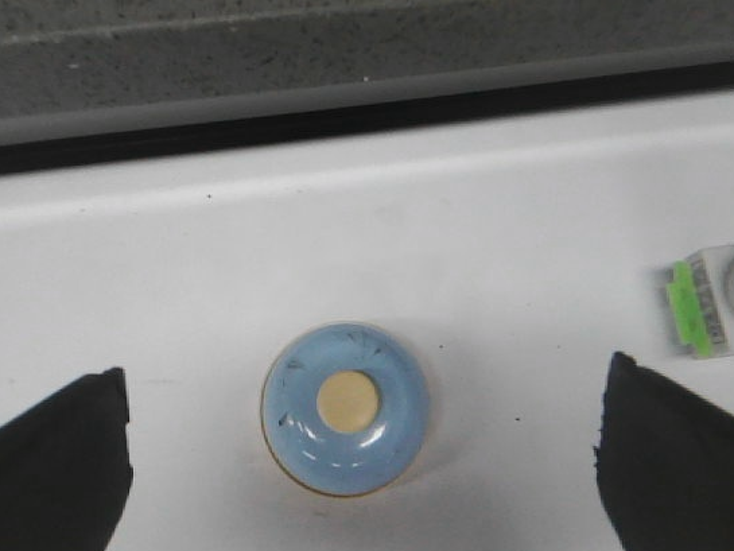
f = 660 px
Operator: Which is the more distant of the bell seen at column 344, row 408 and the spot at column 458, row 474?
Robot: The spot at column 458, row 474.
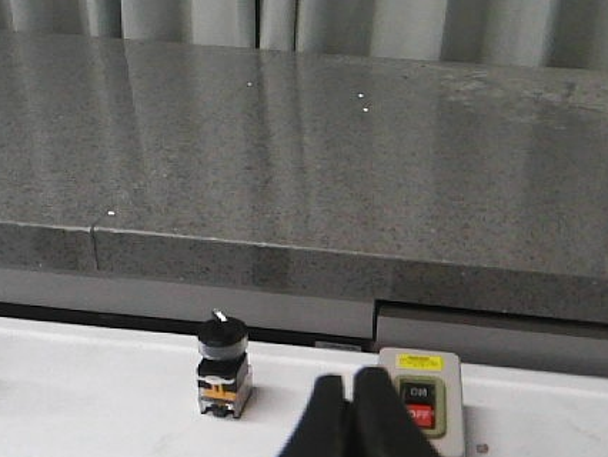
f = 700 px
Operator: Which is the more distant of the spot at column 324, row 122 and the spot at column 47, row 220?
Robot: The spot at column 324, row 122.
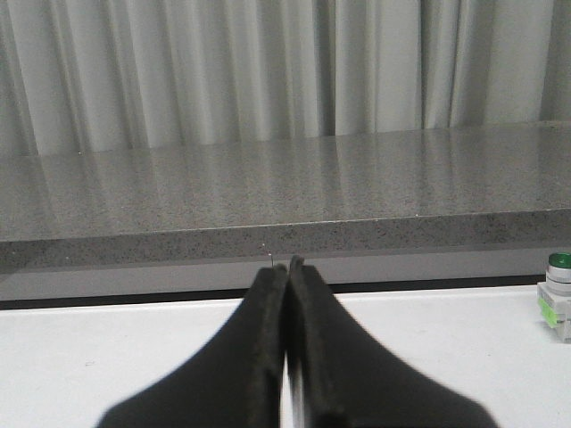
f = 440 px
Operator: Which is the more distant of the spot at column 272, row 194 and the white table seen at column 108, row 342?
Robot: The spot at column 272, row 194.
